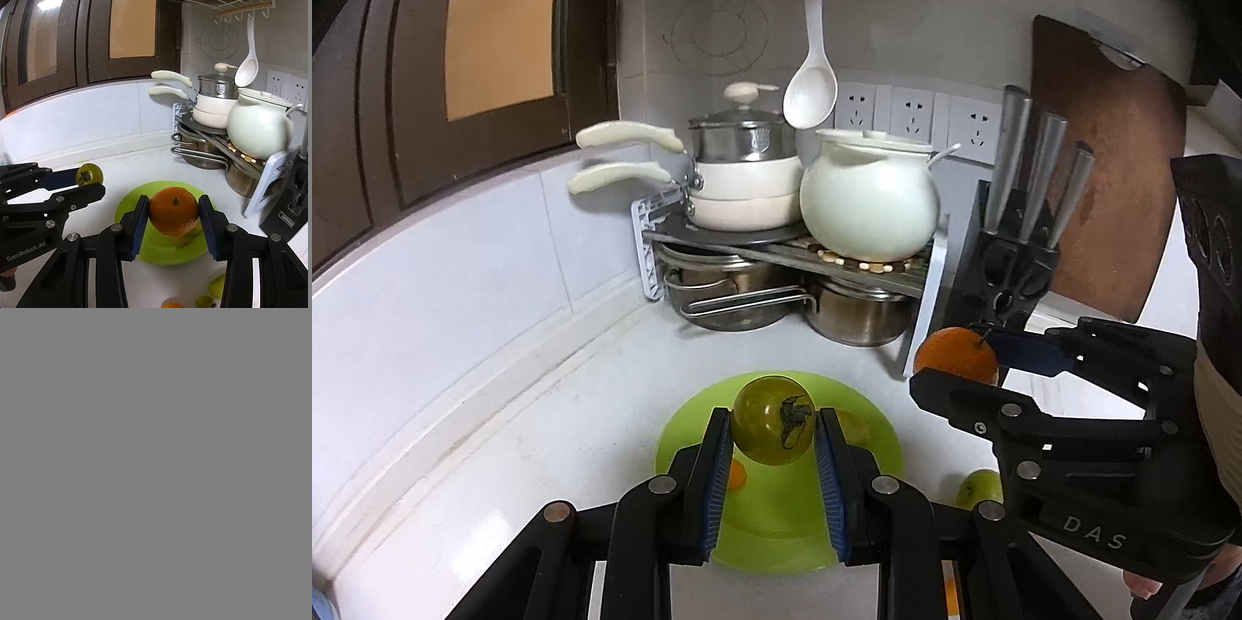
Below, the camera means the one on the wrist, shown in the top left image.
[request] Find the true width of the bright orange at pixel 173,211. Round it. Reply in plain English.
[reply] I'd estimate 4 centimetres.
